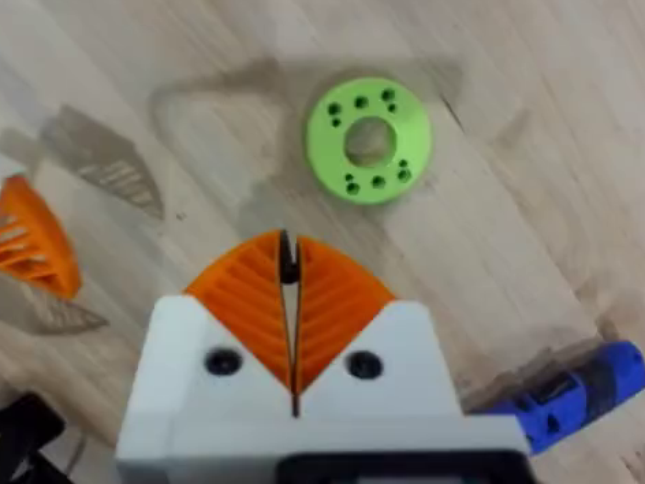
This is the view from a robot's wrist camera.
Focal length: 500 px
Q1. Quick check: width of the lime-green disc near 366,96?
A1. 8.8 centimeters

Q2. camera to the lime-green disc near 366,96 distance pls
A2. 34.2 centimeters

